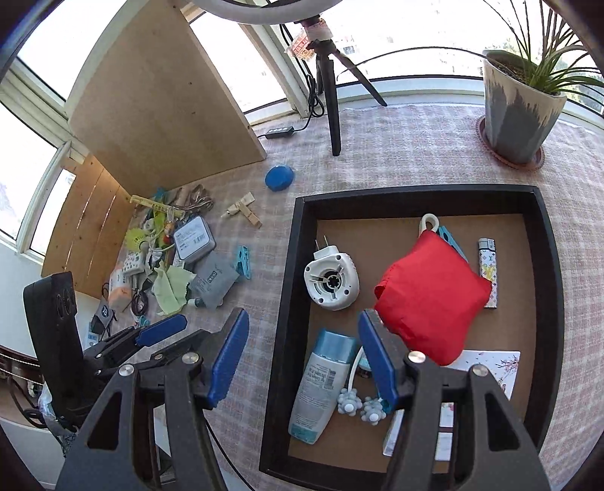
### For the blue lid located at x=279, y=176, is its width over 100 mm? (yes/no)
no

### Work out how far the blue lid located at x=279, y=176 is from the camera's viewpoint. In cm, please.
From the lens, the blue lid located at x=279, y=176 is about 37 cm away.

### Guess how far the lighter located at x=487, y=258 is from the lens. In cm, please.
Relative to the camera, the lighter located at x=487, y=258 sits at a depth of 20 cm.

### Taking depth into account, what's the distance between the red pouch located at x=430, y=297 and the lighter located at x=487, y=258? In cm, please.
A string stretched from the red pouch located at x=430, y=297 to the lighter located at x=487, y=258 would measure 10 cm.

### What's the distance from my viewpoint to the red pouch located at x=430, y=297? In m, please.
The distance between the lens and the red pouch located at x=430, y=297 is 0.18 m.

